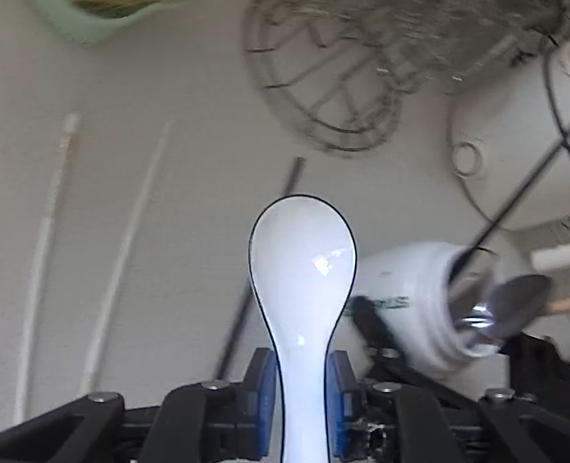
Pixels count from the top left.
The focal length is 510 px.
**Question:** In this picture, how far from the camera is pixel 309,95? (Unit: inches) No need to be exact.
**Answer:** It's 17 in away.

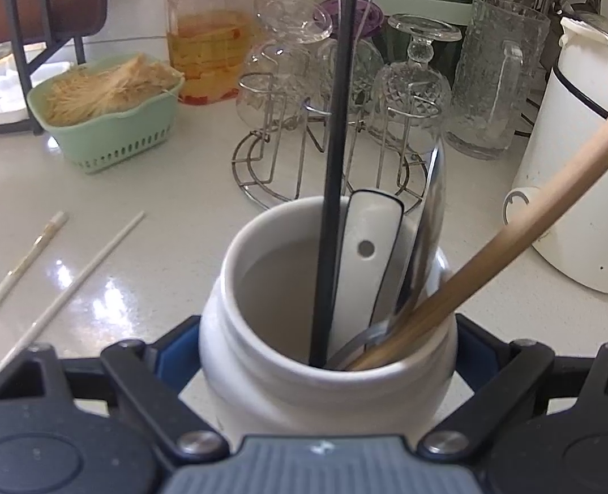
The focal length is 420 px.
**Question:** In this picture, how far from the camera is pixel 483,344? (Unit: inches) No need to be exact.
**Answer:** It's 4 in away.

